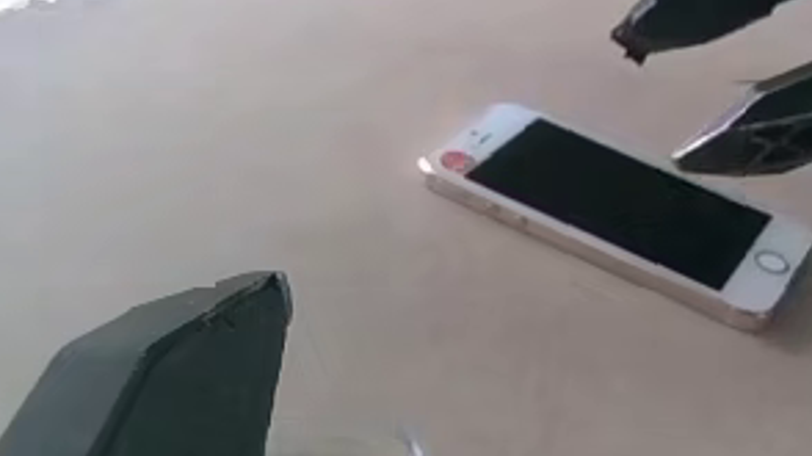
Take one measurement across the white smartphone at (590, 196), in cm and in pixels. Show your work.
Physical size ≈ 11.6 cm
Edges: (455, 137), (789, 284)
Size in pixels = sqrt((789 - 455)^2 + (284 - 137)^2) = 365 px
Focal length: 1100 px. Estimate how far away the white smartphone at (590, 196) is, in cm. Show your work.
Distance = focal length * physical size / size in pixels = 1100 * 11.6 / 365 = 35.0 cm
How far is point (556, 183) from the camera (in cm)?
34.3
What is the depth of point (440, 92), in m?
0.382
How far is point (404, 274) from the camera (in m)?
0.301
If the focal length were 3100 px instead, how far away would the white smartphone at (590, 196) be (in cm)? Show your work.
Distance = focal length * physical size / size in pixels = 3100 * 11.6 / 365 = 98.5 cm
